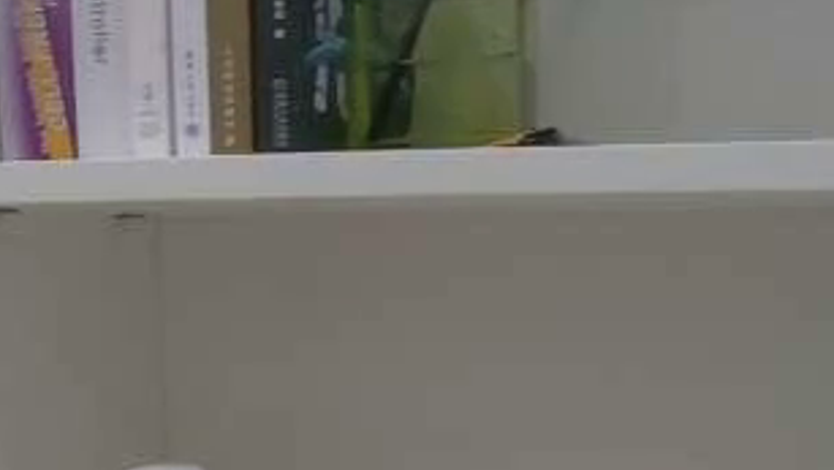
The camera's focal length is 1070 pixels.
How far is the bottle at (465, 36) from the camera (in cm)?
52.9
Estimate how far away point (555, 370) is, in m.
0.660
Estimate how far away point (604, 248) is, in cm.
64.2
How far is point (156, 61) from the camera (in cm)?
49.6
